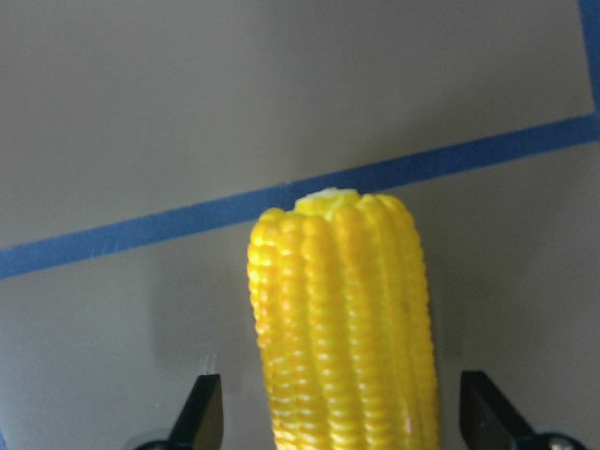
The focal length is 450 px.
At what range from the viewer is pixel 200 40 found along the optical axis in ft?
0.491

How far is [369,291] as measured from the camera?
0.121m

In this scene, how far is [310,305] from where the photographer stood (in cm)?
12.2

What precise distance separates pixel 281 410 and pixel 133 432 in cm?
6.8

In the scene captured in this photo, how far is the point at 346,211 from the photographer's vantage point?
0.123 meters

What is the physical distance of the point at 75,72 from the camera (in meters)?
0.149

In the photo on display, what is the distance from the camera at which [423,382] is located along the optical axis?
0.128 metres

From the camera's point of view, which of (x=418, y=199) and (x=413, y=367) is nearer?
(x=413, y=367)

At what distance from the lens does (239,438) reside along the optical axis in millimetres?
110

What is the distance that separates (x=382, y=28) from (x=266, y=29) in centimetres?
3.9

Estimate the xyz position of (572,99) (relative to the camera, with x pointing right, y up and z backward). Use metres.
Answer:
(0.096, 0.044, -0.157)

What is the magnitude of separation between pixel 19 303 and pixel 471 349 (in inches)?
6.37

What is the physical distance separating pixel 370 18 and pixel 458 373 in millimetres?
130

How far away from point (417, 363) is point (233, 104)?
101 mm

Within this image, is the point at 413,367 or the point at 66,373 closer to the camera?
the point at 413,367

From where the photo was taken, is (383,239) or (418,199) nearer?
(383,239)

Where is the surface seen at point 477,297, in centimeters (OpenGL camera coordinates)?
(6.5, -2.7, -16.3)

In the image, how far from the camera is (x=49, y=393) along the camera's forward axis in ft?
0.528

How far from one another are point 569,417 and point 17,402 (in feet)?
0.670

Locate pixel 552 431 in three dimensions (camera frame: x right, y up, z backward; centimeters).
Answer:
(9.6, -7.9, -16.9)

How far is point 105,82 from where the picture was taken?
15.0 cm
